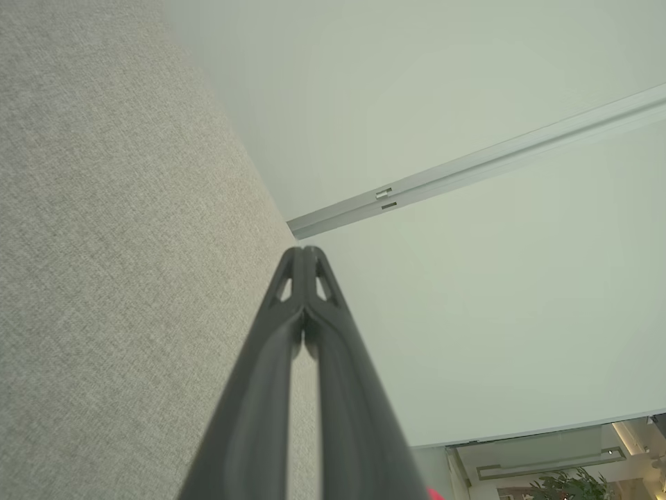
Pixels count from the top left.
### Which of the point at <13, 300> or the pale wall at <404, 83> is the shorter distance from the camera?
Of the point at <13, 300> and the pale wall at <404, 83>, the lower depth value goes to the point at <13, 300>.

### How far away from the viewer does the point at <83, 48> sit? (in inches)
The point at <83, 48> lies at roughly 7.8 inches from the camera.

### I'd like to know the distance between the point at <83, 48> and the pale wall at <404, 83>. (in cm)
The distance separating the point at <83, 48> and the pale wall at <404, 83> is roughly 57.8 centimeters.

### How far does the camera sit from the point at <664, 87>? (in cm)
From the lens, the point at <664, 87> is about 64.6 centimeters away.

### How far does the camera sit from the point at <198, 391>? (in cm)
The camera sees the point at <198, 391> at a depth of 21.3 centimeters.

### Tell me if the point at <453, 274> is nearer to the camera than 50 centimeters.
no

